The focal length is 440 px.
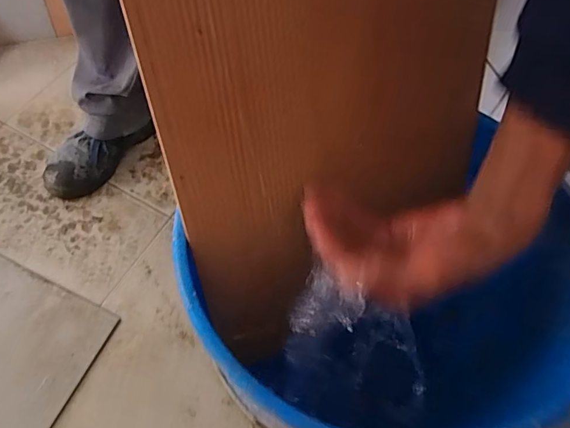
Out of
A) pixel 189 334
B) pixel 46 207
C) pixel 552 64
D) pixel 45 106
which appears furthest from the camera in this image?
pixel 45 106

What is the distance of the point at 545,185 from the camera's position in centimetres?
33.3

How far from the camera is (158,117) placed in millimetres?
285

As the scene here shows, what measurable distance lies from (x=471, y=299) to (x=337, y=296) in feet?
0.412

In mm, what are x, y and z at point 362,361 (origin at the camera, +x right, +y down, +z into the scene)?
(68, 138, 422)

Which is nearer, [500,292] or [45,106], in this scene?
[500,292]

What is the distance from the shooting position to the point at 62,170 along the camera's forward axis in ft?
2.276

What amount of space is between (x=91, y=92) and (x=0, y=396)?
0.461m

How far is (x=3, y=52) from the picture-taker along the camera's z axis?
0.884 m

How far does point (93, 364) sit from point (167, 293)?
0.488 feet

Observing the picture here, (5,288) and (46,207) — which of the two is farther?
(46,207)

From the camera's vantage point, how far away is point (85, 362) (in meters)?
0.585

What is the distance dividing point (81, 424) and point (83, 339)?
115mm

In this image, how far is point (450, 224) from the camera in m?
0.360

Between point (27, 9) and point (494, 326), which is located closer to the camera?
point (494, 326)

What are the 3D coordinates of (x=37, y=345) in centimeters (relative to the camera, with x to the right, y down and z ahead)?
(-35.8, 18.9, 58.0)

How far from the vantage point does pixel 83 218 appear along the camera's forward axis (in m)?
0.713

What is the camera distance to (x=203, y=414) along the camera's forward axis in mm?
588

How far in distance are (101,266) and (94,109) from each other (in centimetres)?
25.3

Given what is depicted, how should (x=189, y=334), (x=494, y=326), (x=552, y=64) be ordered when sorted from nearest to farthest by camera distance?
(x=552, y=64)
(x=494, y=326)
(x=189, y=334)

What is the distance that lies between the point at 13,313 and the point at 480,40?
26.25 inches

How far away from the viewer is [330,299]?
335mm

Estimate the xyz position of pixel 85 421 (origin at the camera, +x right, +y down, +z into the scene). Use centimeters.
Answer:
(-27.0, 28.0, 54.8)
